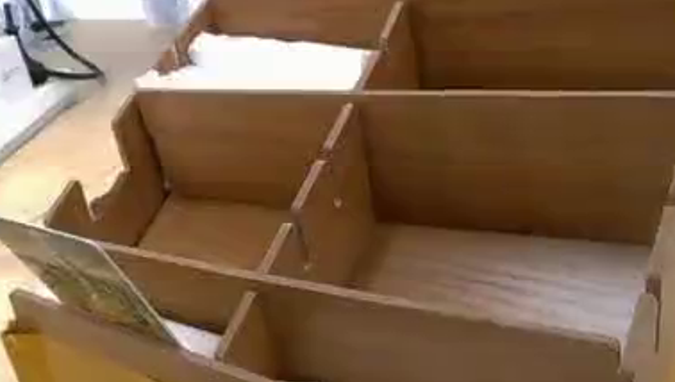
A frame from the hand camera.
**Question:** please estimate depth for the surface at <156, 275>
**Answer:** 9.9 in.

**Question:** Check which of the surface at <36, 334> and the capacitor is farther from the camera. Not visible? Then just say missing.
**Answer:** missing

**Question:** Say which is more distant from the camera: the surface at <556, 74> or the patterned card. Not visible? Then just say missing.
**Answer:** The surface at <556, 74>.

